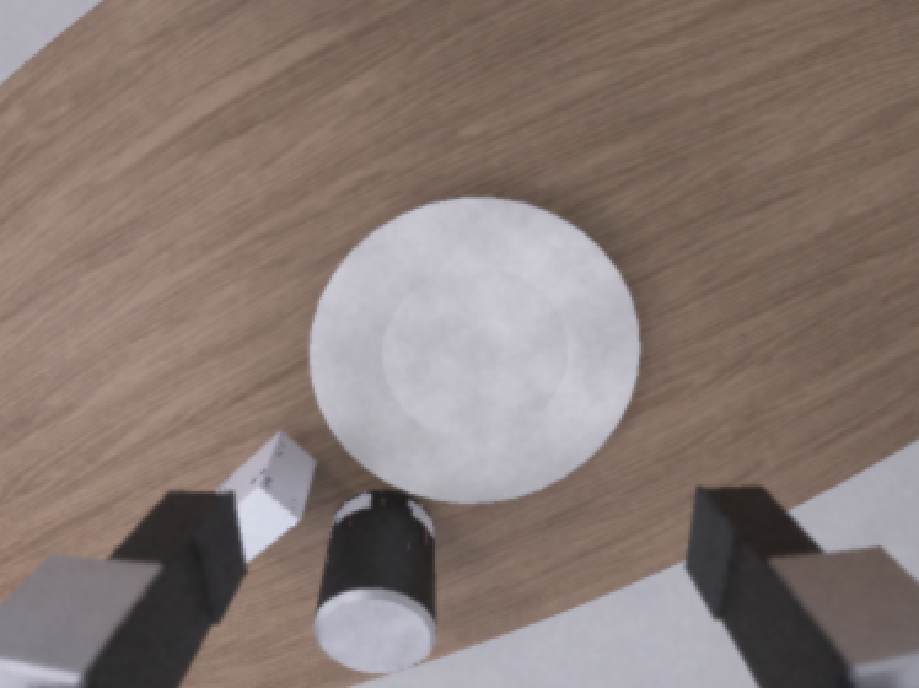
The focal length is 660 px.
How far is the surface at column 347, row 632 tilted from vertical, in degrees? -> 90
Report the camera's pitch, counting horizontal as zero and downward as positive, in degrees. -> 68
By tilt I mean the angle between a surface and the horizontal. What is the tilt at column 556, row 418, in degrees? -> 20
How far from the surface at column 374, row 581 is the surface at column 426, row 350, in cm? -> 14.3
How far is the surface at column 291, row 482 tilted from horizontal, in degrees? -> 90
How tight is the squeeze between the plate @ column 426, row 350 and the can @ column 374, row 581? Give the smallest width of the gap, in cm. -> 1.0
